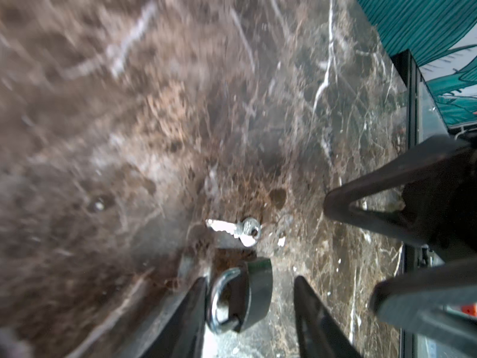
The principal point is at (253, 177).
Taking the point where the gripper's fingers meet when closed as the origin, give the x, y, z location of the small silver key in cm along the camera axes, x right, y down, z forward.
(-0.1, -1.6, 3.5)
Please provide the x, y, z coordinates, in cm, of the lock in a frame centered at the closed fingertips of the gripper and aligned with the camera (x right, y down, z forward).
(0.0, 0.4, 1.5)
